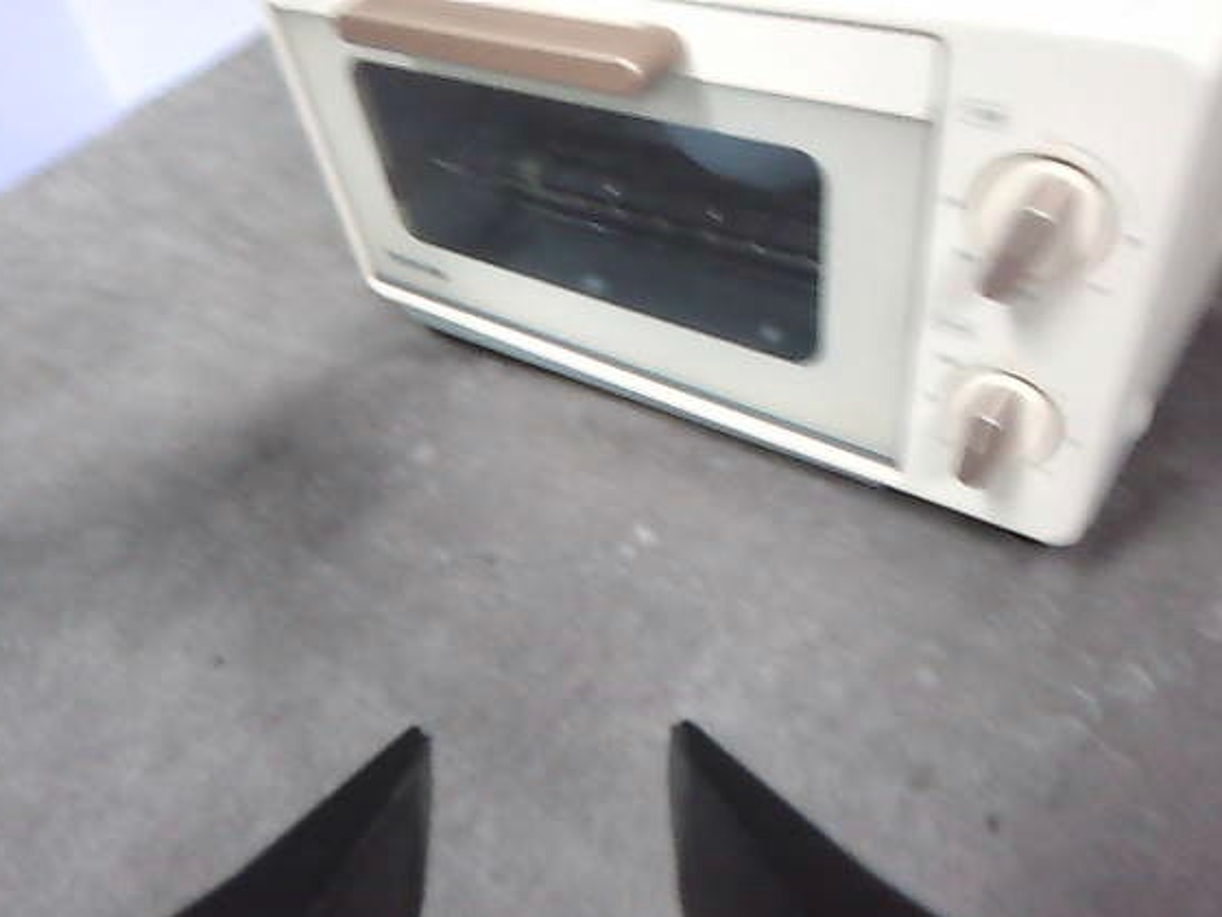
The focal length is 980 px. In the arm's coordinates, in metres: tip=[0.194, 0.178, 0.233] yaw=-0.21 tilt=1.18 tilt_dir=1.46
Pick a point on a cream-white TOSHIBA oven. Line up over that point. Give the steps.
Cream-white TOSHIBA oven: pixel (745, 217)
Going straight down, the gripper lands: below the picture
Gap right in the picture ≈ 0.053 m
Gap up in the picture ≈ 0.258 m
Picture right, in the arm's axes = (cos(yaw), sin(yaw)) = (cos(-0.21), sin(-0.21)) = (0.978, -0.208)
Picture up, in the arm's axes = (-sin(yaw), cos(yaw)) = (0.208, 0.978)
Move = gap right · picture right + gap up · picture up = 0.053 · (0.978, -0.208) + 0.258 · (0.208, 0.978) = (0.105, 0.241) m
Goal = tip + move = (0.194, 0.178) + (0.105, 0.241) = (0.299, 0.419) m
Distance to move = √(0.105² + 0.241²) = 0.263 m
Lined up already (within 0.02 m)? 0.263 ≥ 0.02, so no
